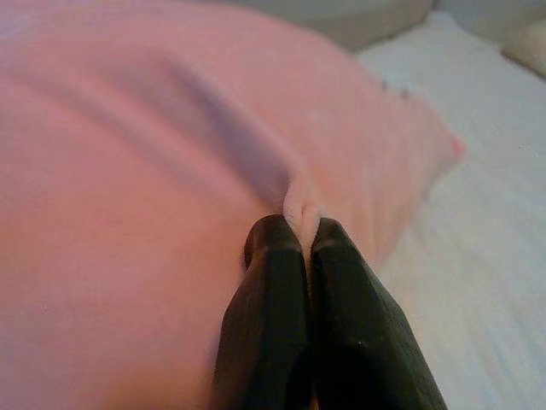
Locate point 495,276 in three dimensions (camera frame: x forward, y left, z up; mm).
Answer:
(310, -200, -66)

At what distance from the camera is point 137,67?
125 mm

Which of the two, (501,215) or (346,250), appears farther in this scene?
(501,215)

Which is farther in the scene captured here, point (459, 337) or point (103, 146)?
point (459, 337)

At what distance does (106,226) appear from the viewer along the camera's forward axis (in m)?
0.096

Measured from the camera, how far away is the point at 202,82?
124 mm

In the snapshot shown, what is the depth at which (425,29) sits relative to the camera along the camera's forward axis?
2.791 ft

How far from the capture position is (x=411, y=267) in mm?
294

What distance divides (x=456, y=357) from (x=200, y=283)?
232mm

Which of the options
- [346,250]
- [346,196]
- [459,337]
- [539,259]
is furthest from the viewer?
[539,259]

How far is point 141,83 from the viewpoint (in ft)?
0.405

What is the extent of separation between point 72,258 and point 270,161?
6.1 cm

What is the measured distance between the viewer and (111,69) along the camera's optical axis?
0.123 metres

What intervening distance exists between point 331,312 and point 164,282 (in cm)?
4.8

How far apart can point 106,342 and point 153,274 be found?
19mm

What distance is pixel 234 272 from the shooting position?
3.72 inches

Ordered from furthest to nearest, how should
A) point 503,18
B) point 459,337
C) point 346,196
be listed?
point 503,18 → point 459,337 → point 346,196

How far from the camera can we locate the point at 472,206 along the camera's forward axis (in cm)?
37.5

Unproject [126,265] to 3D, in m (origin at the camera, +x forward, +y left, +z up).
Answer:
(0.091, 0.038, -0.016)

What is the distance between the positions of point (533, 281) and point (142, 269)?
0.359 m

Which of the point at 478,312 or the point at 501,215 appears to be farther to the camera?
the point at 501,215

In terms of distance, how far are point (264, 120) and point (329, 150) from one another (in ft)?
0.114

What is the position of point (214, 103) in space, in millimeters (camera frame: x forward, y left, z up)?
(121, 20, 35)
